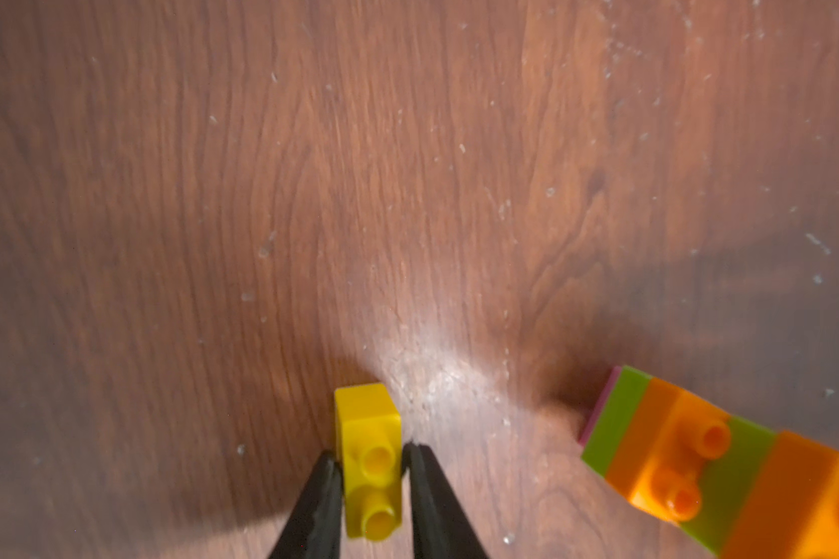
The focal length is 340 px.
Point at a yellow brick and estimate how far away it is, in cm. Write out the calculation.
Location: (370, 437)
Opposite edges: (340, 463), (401, 462)
Size in the image = √((401 - 340)² + (463 - 462)²) = 61 px
Physical size ≈ 1.5 cm
Depth = focal length · physical size / size in the image = 340 · 1.5 / 61 = 8.4 cm
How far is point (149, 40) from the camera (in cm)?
8.2
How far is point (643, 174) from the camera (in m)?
0.12
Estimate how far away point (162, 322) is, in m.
0.09
